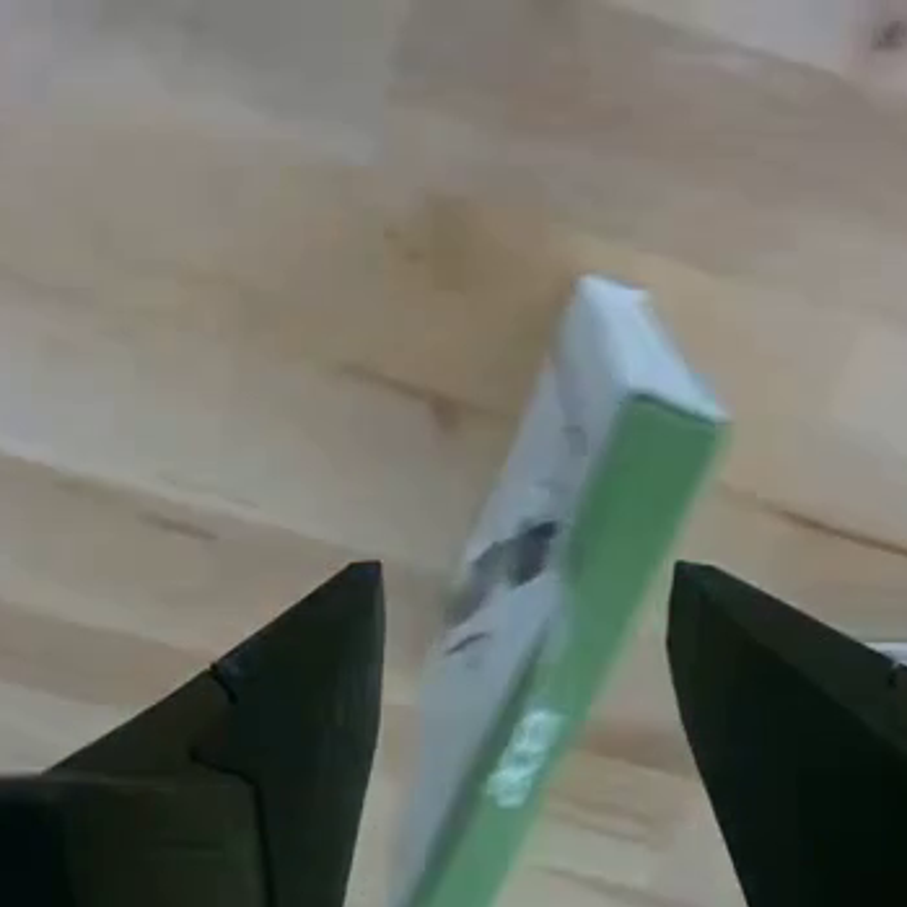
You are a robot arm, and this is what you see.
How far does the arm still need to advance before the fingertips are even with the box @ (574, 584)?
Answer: 0.7 cm.
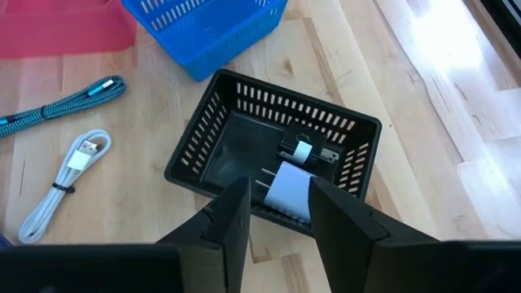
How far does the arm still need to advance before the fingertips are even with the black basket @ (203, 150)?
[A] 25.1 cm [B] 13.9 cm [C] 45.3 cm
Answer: [B] 13.9 cm
